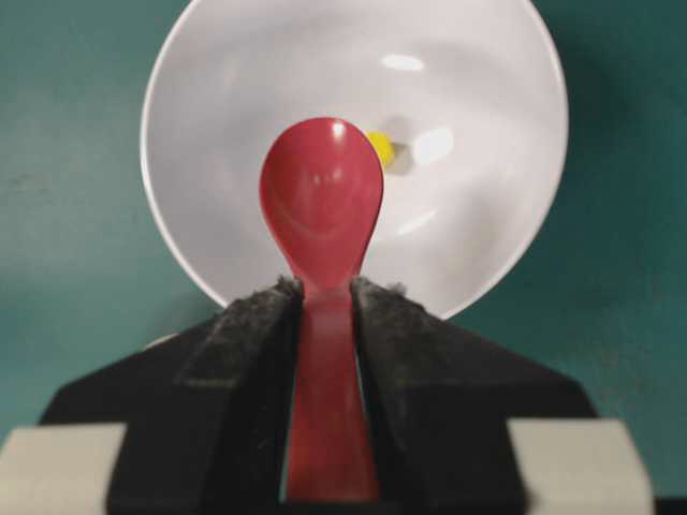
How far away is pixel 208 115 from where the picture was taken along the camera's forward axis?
277mm

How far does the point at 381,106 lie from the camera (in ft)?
0.989

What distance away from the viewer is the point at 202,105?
274mm

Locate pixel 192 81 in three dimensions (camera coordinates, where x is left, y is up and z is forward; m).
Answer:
(0.056, 0.072, 0.268)

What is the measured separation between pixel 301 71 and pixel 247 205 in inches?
2.45

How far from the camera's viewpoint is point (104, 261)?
0.336 metres

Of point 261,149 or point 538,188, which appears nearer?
point 538,188

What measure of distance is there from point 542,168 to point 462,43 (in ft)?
0.218

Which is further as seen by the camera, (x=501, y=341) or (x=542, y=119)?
(x=501, y=341)

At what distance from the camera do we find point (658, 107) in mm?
292

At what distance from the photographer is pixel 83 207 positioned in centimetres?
33.9

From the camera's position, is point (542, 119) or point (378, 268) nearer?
point (542, 119)

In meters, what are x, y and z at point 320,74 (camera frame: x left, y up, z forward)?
(0.008, 0.083, 0.299)

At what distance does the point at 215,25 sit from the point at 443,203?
0.115 m

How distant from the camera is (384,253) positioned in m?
0.298

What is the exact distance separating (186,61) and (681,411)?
0.793 feet

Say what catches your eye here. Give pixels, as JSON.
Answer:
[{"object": "yellow hexagonal prism block", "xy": [381, 146]}]

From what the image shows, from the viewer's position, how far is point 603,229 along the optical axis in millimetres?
294
